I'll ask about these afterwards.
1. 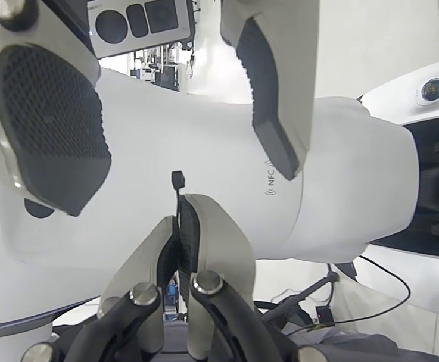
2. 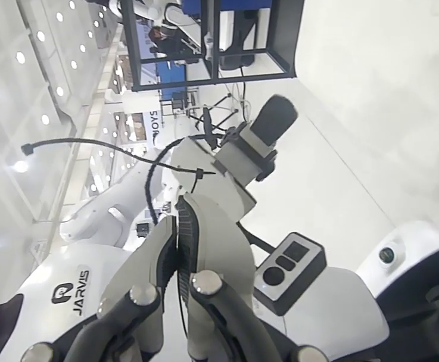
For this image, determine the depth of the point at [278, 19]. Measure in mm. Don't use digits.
one thousand four hundred six millimetres

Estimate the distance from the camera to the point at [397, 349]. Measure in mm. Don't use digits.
eight hundred thirty-one millimetres

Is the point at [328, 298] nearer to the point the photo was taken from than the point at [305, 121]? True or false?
true

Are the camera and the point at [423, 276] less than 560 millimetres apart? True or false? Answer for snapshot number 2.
false

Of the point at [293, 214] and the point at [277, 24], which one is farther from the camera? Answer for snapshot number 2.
the point at [293, 214]

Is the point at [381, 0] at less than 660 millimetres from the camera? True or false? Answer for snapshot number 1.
false

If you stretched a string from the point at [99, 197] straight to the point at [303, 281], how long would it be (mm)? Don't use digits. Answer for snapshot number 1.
one thousand seven hundred fifteen millimetres

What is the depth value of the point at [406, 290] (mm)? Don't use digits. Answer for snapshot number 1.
seven hundred fifty-nine millimetres

